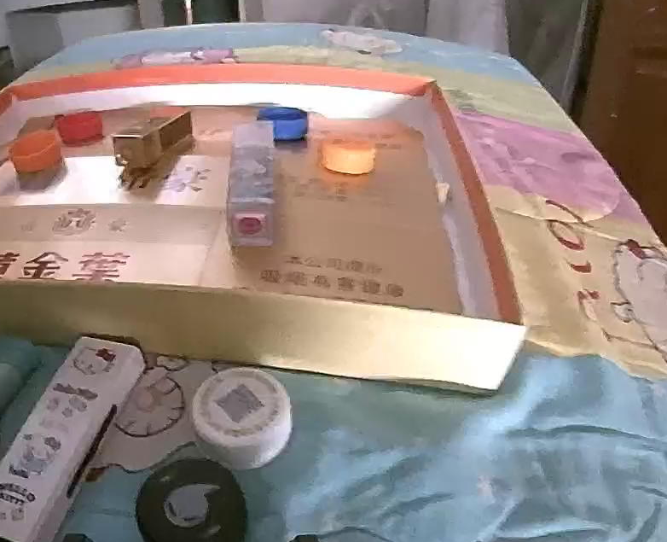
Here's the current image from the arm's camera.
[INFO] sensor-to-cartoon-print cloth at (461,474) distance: 14.7 centimetres
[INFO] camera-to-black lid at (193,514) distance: 11.9 centimetres
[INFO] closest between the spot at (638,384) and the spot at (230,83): the spot at (638,384)
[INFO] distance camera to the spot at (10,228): 22.7 centimetres
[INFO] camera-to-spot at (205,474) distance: 12.8 centimetres
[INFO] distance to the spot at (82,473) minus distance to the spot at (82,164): -14.1 centimetres
